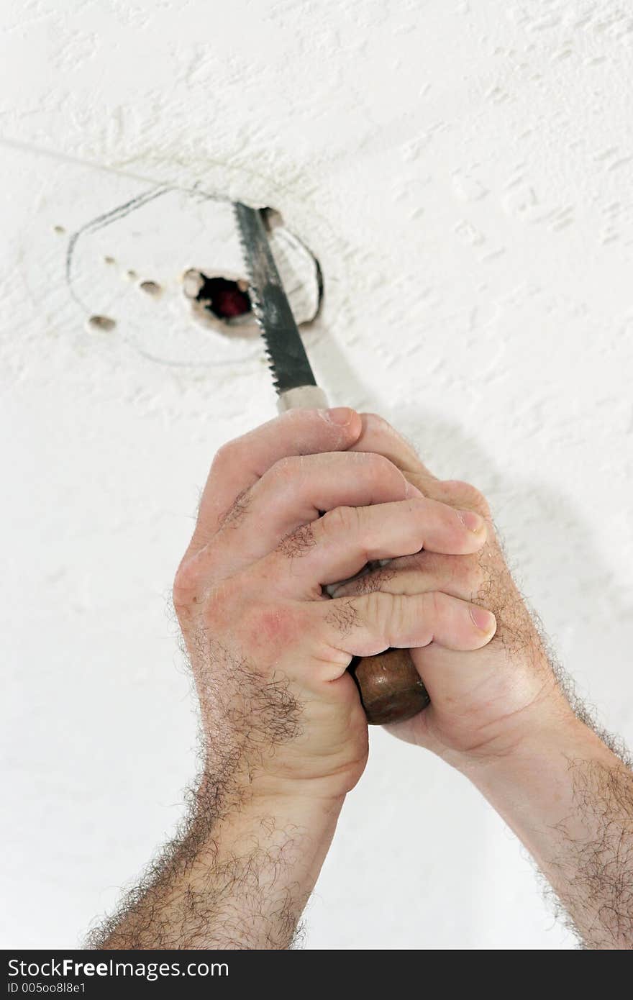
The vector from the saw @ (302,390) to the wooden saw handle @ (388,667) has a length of 4.9 inches.
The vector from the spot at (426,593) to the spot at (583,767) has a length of 3.7 inches.
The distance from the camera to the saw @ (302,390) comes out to 19.4 inches.
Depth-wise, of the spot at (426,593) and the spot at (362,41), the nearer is the spot at (426,593).
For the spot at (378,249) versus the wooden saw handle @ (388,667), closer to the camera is the wooden saw handle @ (388,667).
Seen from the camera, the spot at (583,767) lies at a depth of 17.9 inches.
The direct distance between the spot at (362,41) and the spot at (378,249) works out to 3.9 inches.
